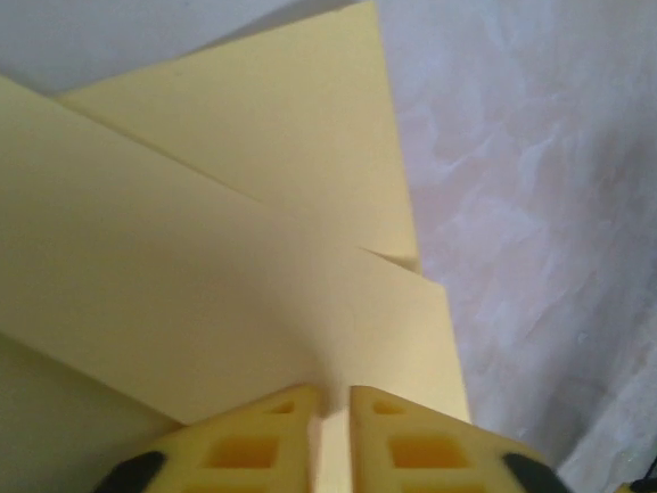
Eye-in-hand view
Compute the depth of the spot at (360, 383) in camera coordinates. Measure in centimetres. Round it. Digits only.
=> 10
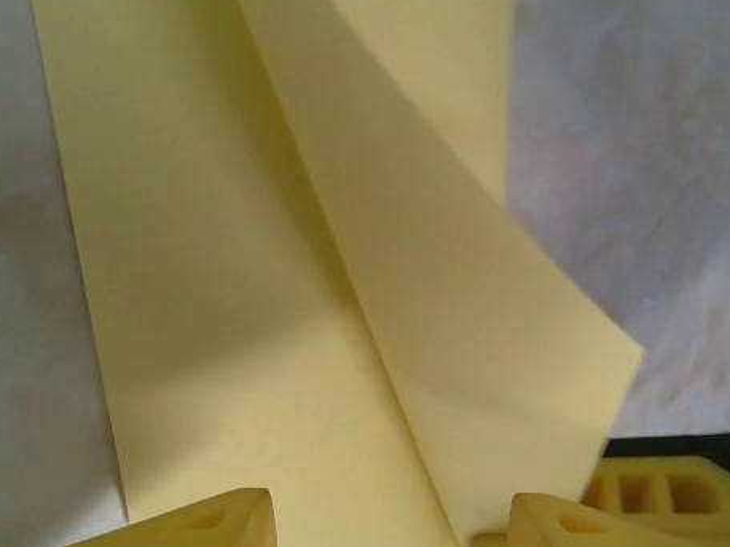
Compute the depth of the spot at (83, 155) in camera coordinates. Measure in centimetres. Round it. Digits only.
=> 9
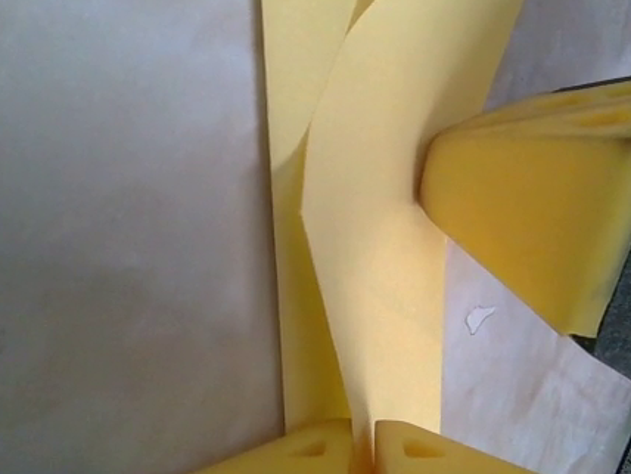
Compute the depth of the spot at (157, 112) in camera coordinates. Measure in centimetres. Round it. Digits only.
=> 7
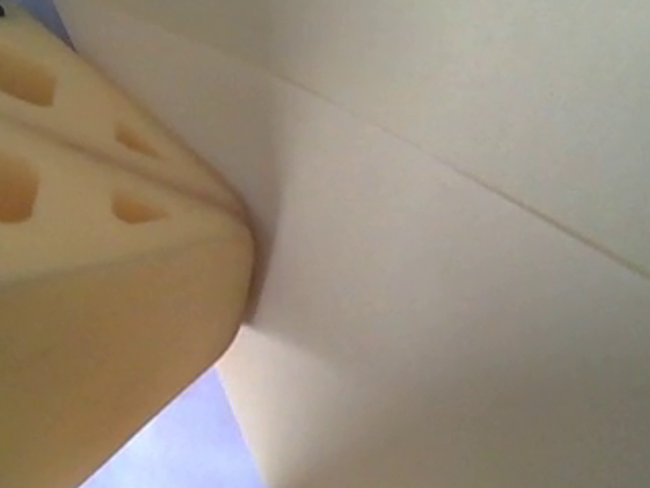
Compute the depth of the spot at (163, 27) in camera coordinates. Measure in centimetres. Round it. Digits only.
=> 8
